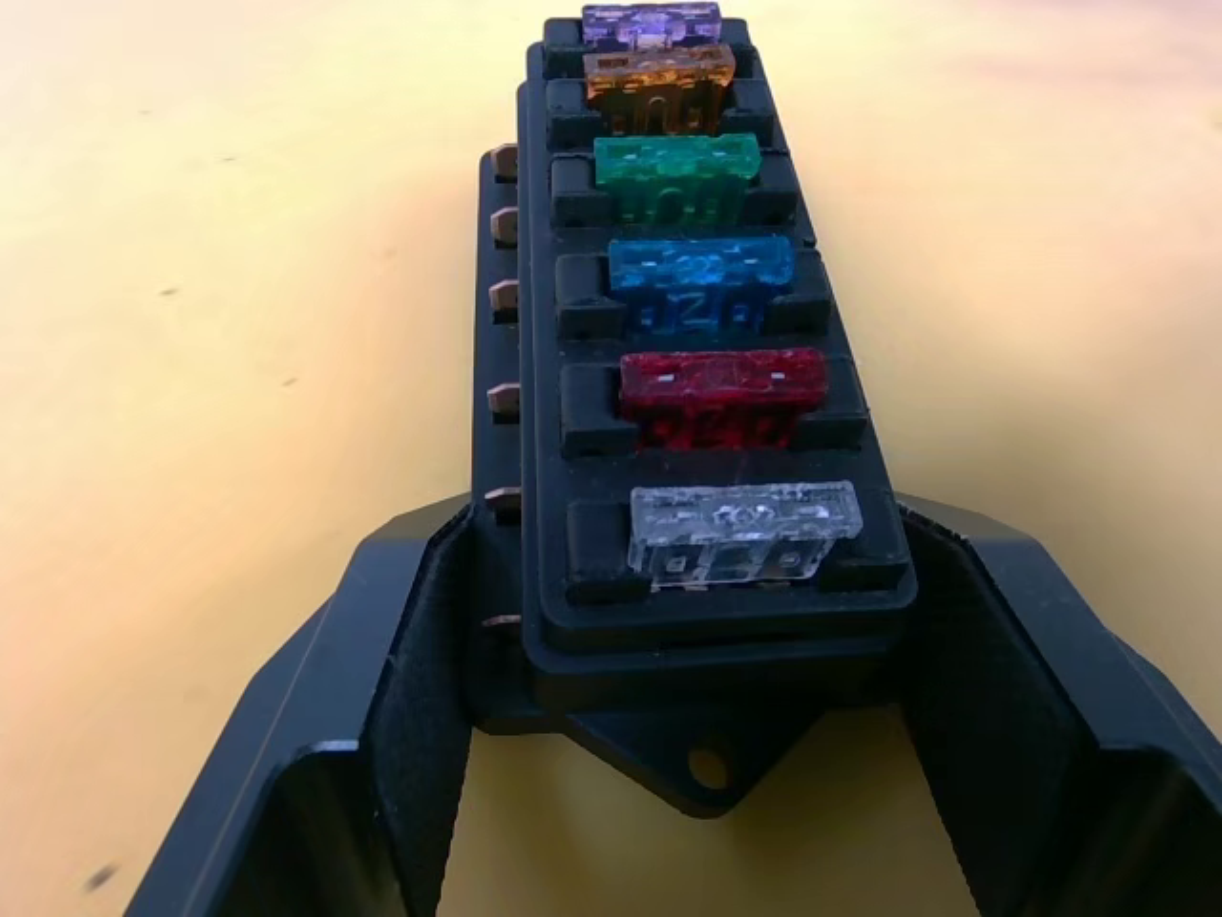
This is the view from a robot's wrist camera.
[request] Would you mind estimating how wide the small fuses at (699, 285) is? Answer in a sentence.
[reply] Edge to edge, the small fuses at (699, 285) spans 1.2 cm.
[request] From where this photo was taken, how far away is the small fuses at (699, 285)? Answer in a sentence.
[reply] From where the picture was taken, the small fuses at (699, 285) is about 9.0 cm away.
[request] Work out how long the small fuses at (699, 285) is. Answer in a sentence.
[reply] Taking its longest dimension, the small fuses at (699, 285) measures about 2.2 cm.
